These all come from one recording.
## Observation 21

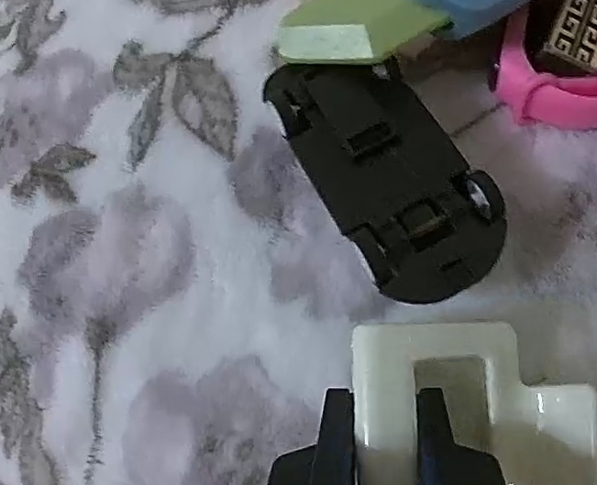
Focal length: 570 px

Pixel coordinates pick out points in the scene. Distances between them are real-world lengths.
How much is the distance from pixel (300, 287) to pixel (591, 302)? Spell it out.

Eight centimetres

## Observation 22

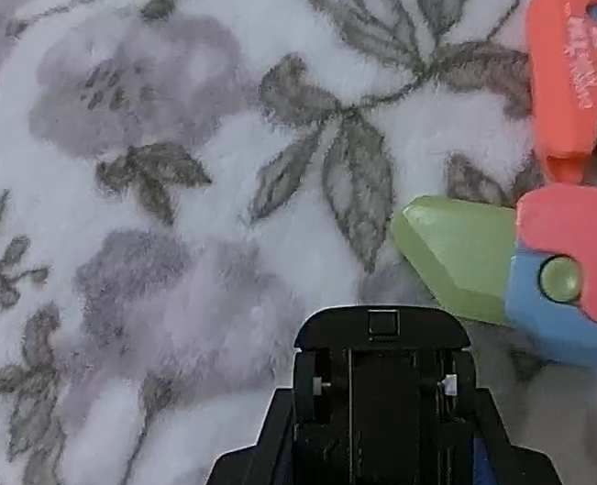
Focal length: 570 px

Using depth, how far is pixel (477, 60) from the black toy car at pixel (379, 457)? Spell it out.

Twelve centimetres

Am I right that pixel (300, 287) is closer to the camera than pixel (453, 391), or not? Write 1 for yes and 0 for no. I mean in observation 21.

0

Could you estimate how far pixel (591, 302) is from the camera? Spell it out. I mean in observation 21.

Thirteen centimetres

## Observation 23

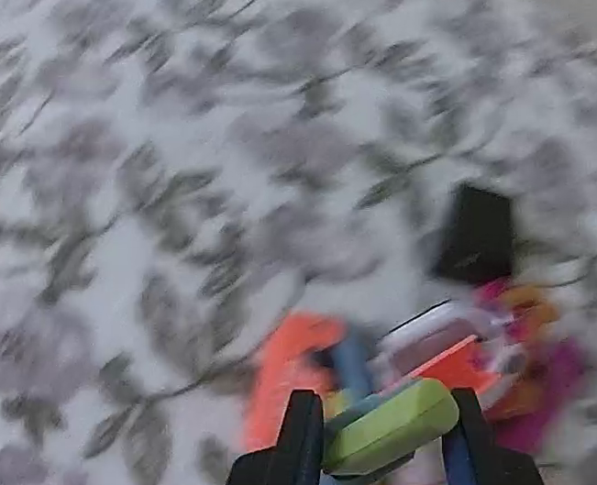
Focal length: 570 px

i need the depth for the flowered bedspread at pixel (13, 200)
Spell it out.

Thirty-one centimetres

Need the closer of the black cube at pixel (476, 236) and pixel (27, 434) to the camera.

Pixel (27, 434)

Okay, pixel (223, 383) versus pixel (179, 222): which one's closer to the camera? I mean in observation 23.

Pixel (223, 383)

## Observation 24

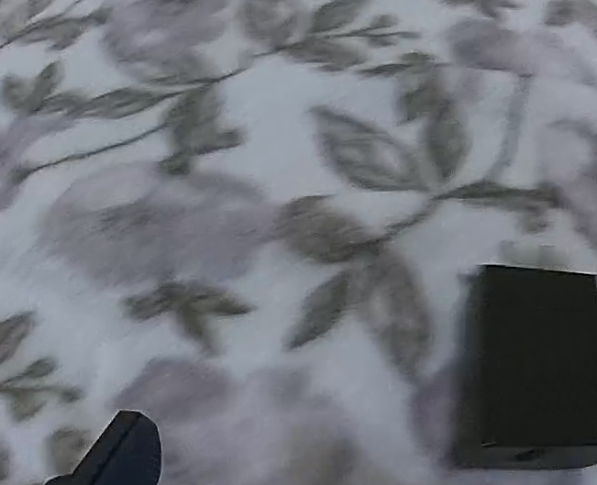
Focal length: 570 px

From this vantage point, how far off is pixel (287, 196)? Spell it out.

Nineteen centimetres

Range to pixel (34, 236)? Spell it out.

Eighteen centimetres

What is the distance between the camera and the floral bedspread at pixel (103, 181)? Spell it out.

Nineteen centimetres

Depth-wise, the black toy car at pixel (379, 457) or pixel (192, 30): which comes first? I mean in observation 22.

The black toy car at pixel (379, 457)

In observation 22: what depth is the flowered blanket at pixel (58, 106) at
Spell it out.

Seventeen centimetres

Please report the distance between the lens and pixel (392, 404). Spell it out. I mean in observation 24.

Fifteen centimetres

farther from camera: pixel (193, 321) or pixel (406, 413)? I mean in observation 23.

Pixel (193, 321)

